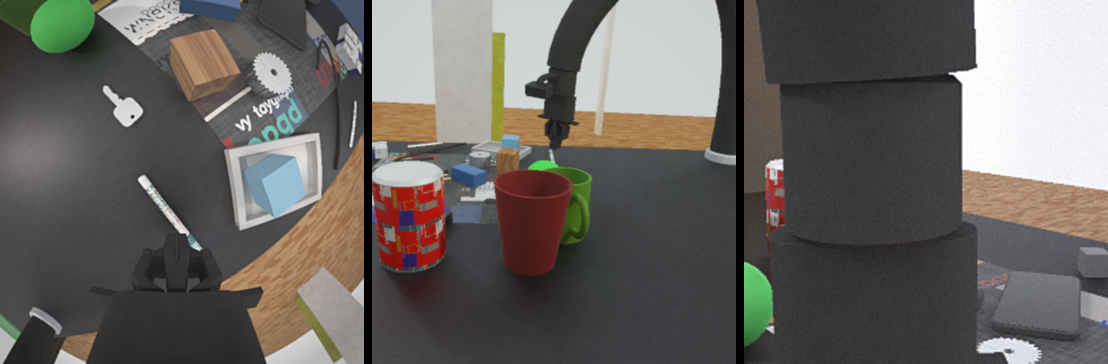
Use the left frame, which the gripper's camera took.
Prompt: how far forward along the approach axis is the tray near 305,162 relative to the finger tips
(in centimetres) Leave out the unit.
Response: 2.2

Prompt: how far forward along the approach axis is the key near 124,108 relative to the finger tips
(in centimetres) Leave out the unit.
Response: 1.6

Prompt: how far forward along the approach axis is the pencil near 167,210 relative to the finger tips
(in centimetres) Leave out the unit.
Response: 1.4

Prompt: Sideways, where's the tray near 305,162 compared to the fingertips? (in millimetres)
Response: 145 right

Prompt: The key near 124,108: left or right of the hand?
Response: left

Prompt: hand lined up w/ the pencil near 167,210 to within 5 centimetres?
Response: yep

